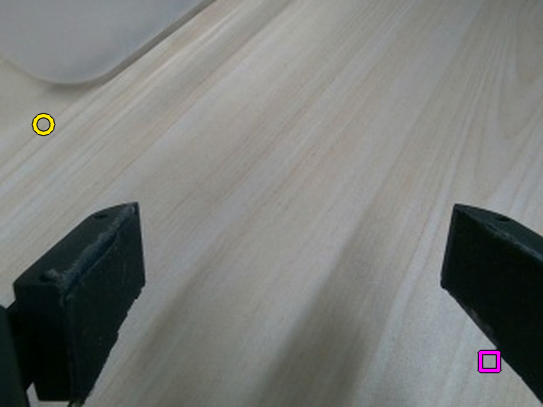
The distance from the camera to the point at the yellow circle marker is 14.6 cm.
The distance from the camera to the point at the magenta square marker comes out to 12.6 cm.
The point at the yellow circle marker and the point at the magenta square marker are 18.0 cm apart.
